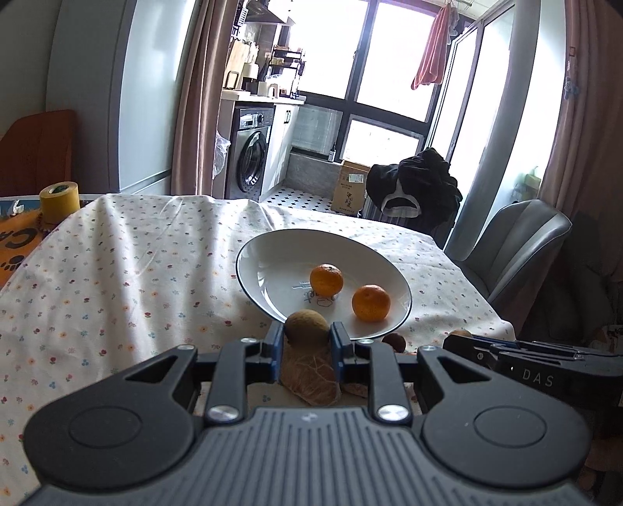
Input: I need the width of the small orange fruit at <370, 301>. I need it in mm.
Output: 43 mm
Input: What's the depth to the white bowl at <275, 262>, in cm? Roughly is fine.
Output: 37 cm
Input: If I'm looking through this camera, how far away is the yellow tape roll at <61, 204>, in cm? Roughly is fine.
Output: 35 cm
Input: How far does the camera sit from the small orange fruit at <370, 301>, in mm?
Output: 304 mm
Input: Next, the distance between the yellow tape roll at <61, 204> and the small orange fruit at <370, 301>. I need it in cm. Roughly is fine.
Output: 50 cm
